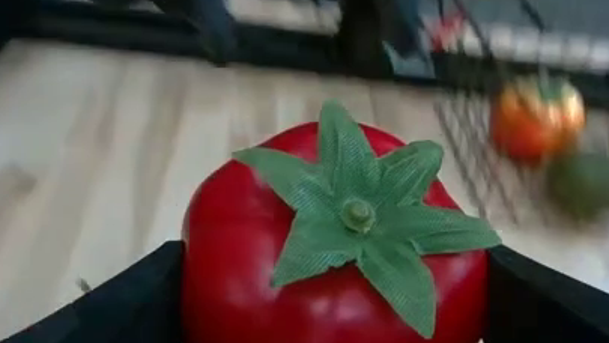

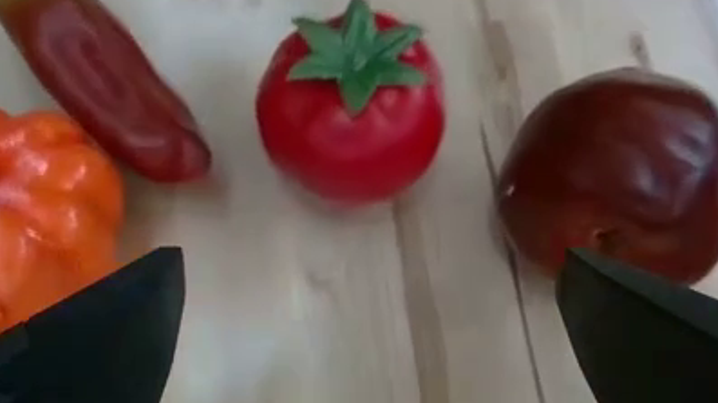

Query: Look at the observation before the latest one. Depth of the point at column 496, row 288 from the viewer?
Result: It's about 9.3 cm away.
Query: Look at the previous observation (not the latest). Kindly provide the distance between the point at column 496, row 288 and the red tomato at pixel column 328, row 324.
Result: That's roughly 3.6 cm.
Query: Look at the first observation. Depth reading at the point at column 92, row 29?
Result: 50.6 cm from the camera.
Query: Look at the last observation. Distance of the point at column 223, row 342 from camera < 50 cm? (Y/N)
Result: Y
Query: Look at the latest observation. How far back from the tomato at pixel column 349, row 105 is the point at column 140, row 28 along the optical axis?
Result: Around 7.8 cm, I think.
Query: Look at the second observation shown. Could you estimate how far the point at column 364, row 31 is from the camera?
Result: 19.5 cm.
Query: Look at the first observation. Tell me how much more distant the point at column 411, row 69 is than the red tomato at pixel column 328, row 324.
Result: Approximately 45.7 cm.
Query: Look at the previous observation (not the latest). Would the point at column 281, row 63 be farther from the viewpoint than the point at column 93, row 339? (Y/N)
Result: Y
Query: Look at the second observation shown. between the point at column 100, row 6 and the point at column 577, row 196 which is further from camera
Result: The point at column 100, row 6 lies farther out.
